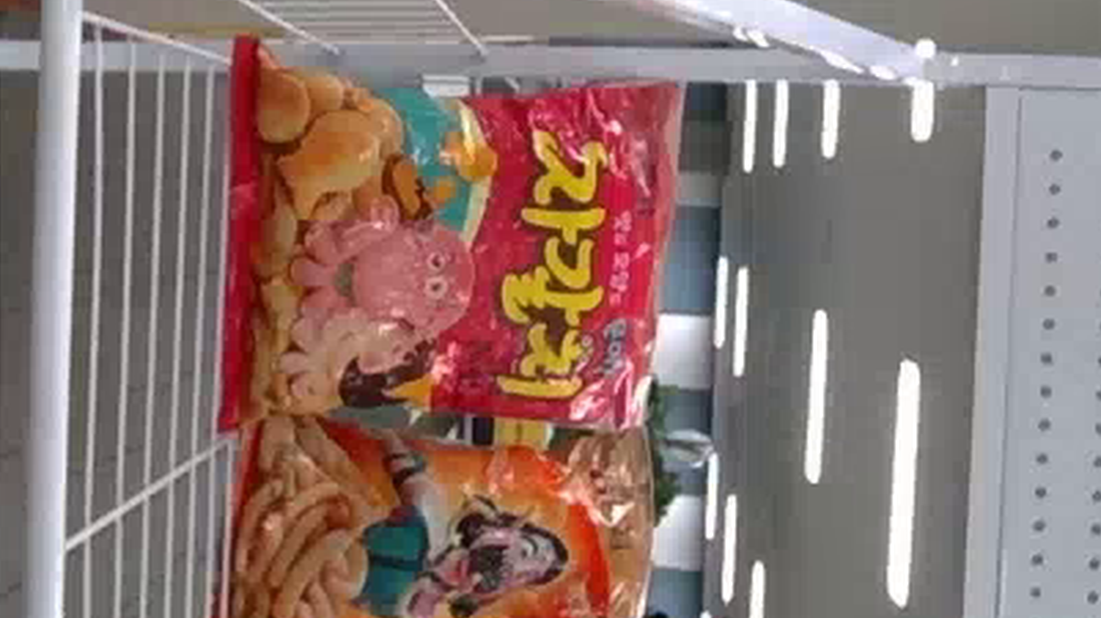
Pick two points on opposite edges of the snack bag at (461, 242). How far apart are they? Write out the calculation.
Actual size ≈ 20.3 cm
Edge pixels: (232, 234), (663, 250)
Size in pixels = √((663 - 232)² + (250 - 234)²) = 431 px
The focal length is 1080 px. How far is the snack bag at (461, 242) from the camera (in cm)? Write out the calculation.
Distance from the camera = focal length × actual size / size in pixels = 1080 × 20.3 / 431 = 50.9 cm
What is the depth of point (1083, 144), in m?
0.498
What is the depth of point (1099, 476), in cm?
50.0
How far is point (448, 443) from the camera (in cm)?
50.8
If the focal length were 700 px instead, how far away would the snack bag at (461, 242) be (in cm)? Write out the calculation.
Distance from the camera = focal length × actual size / size in pixels = 700 × 20.3 / 431 = 33.0 cm
